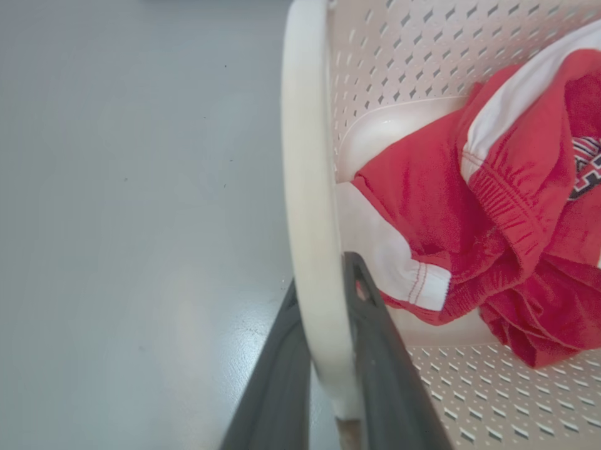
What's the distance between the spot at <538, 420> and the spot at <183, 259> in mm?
about 332 mm
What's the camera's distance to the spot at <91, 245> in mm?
about 354 mm
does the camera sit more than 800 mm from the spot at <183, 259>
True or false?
false
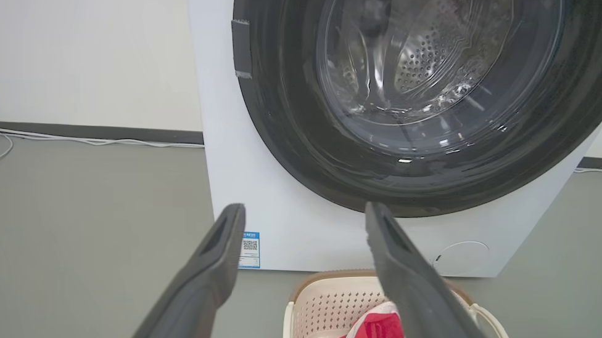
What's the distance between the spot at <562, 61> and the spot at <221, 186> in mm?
about 496 mm
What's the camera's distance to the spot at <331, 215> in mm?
about 522 mm
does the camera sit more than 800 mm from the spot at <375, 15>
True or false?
false
